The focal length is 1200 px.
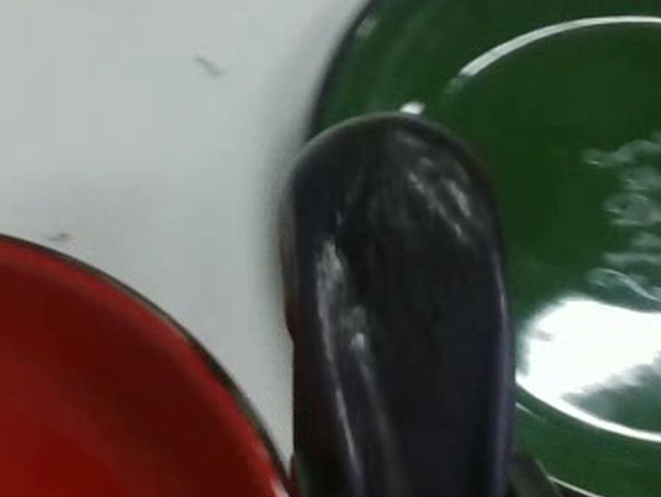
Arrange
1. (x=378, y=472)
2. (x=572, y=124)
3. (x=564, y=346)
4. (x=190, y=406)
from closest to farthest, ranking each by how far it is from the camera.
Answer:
(x=378, y=472) → (x=190, y=406) → (x=564, y=346) → (x=572, y=124)

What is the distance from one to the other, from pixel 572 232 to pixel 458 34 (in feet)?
0.248

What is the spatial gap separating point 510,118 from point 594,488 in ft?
0.417

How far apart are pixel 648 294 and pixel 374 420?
0.762ft

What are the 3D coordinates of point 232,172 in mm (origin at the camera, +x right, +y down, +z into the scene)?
(-32, -25, 394)

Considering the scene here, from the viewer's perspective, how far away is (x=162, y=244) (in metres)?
0.380

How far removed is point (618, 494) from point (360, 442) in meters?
0.192

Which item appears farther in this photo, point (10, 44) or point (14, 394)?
point (10, 44)

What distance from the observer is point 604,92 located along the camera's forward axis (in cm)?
40.7

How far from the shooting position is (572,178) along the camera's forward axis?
1.285 ft

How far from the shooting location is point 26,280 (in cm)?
33.3

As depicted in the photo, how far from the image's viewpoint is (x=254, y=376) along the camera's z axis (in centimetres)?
36.1

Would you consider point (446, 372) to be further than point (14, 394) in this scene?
No

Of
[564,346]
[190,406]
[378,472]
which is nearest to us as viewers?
[378,472]

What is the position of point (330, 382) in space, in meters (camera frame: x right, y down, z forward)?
(0.000, 0.018, 0.162)

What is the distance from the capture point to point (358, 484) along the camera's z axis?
6.23 inches

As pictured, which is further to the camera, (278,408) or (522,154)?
(522,154)

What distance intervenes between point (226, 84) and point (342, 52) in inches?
1.75

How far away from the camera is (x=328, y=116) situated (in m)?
0.376

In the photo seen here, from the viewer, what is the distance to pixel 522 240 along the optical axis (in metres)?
0.380

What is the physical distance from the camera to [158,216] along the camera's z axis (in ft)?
1.262

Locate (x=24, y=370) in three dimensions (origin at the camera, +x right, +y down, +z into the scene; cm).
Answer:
(-8.9, 3.6, 34.6)

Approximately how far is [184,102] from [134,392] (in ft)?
0.369
